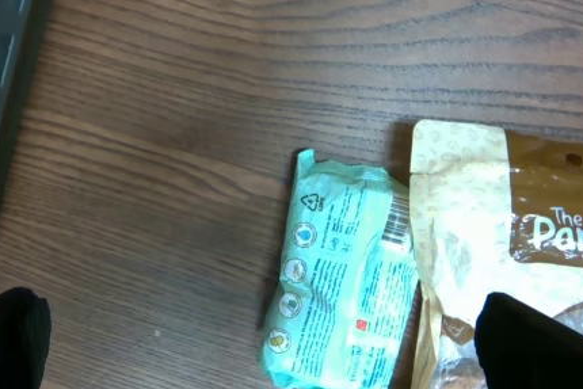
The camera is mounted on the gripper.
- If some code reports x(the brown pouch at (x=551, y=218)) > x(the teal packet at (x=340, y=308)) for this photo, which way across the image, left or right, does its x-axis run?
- right
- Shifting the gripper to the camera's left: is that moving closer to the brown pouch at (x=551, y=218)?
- no
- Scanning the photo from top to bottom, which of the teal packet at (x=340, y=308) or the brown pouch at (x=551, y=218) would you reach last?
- the teal packet
